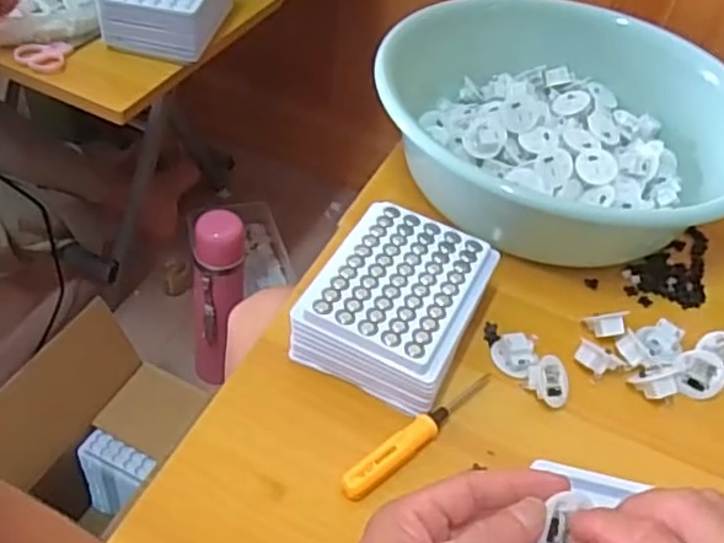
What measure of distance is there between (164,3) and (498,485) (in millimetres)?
513

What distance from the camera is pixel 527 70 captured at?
67.0 cm

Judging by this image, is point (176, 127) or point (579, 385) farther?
point (176, 127)

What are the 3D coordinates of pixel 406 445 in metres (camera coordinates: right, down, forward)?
(0.025, 0.102, 0.439)

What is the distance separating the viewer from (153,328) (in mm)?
1050

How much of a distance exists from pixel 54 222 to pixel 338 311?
2.221 feet

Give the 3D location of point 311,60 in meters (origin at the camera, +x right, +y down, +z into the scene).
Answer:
(-0.080, -0.327, 1.142)

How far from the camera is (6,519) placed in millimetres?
665

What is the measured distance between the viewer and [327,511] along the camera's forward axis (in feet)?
1.367

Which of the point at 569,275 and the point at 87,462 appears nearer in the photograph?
the point at 569,275

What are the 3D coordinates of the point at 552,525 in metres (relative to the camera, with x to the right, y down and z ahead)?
(0.086, 0.116, 0.346)

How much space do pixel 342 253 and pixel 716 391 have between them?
0.855 feet

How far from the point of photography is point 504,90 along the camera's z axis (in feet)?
2.109

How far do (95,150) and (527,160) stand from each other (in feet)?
2.806

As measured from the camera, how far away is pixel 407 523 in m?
0.339

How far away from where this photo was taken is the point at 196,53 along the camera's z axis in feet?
2.217

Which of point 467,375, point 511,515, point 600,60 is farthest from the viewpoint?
point 600,60

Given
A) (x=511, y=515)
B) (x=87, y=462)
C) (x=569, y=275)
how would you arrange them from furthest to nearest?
(x=87, y=462), (x=569, y=275), (x=511, y=515)

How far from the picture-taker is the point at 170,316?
1.067 m

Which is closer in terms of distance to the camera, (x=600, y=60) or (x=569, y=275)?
(x=569, y=275)

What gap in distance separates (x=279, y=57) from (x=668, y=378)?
83.4 centimetres

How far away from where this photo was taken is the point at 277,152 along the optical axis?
1206 millimetres

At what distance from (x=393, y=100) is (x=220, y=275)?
16.30 inches
